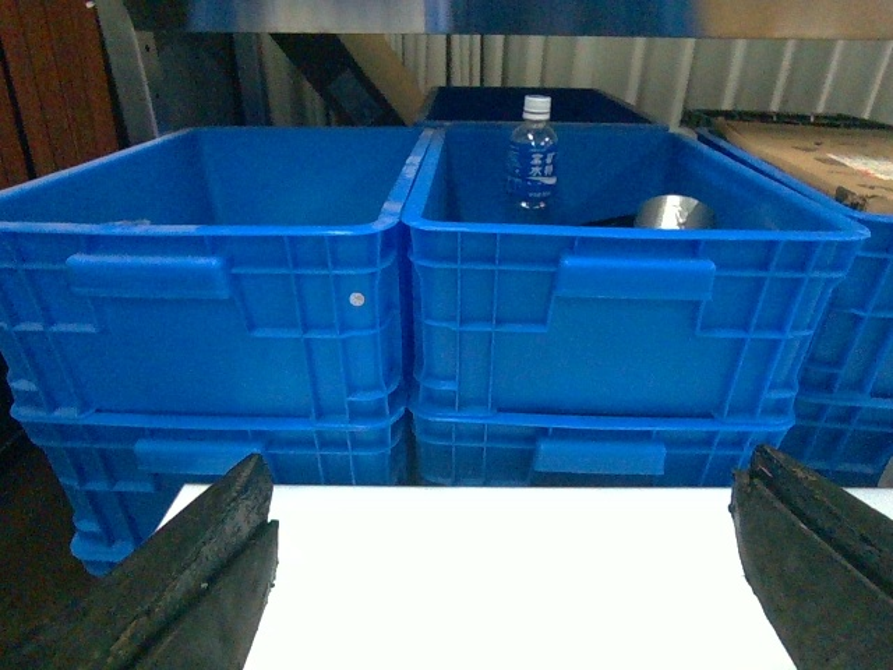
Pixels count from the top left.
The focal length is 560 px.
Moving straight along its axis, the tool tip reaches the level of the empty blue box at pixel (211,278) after 26 centimeters.
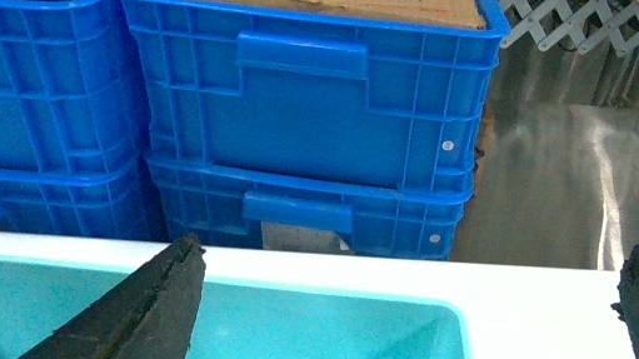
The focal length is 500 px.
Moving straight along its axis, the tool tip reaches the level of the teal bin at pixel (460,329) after 11 centimeters.
